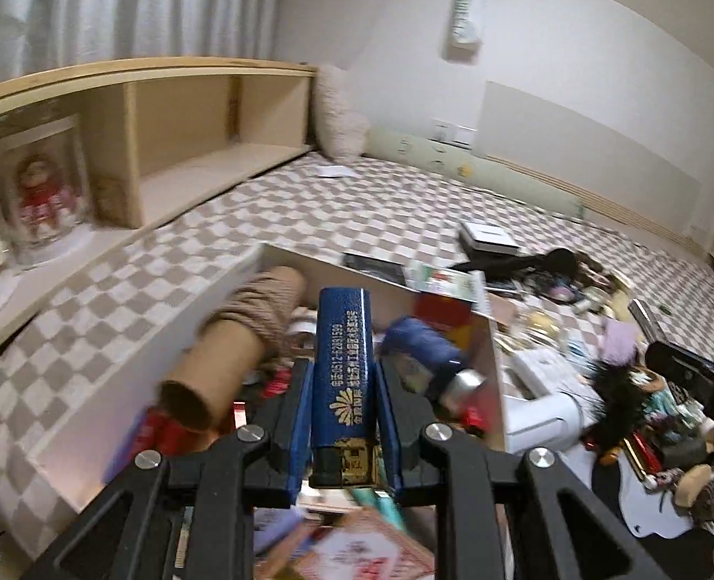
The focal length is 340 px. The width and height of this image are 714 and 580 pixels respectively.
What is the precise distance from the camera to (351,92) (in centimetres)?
100.1

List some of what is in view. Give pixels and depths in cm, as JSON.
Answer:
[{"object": "blue lighter", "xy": [343, 379], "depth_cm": 11.7}, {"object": "checked bedcover", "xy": [400, 202], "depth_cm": 87.6}, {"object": "wooden shelf", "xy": [190, 125], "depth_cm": 81.6}, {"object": "open container", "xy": [488, 357], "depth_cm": 30.2}, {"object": "blue spool", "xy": [419, 346], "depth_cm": 26.7}, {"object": "cardboard tube", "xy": [234, 340], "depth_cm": 21.7}]

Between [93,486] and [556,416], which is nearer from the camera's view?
[93,486]

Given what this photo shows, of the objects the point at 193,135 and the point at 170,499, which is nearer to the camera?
the point at 170,499

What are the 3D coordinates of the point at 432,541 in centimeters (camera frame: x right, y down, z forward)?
(4.6, 14.6, 15.4)

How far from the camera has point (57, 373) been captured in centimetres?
25.2

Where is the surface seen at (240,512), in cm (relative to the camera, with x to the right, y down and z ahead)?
(-2.3, 4.6, 5.5)

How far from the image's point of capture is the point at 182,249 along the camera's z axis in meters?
0.492

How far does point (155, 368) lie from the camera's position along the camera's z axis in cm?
21.4

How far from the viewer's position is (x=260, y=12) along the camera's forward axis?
93.1 centimetres

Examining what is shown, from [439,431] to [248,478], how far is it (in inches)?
1.88

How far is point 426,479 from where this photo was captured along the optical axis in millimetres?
68

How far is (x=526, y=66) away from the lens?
3.164 ft

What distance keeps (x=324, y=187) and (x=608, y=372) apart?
750 millimetres

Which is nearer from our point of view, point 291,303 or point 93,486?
point 93,486

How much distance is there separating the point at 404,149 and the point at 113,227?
100.0cm

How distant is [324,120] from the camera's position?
38.79 inches

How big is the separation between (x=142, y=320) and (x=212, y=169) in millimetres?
562
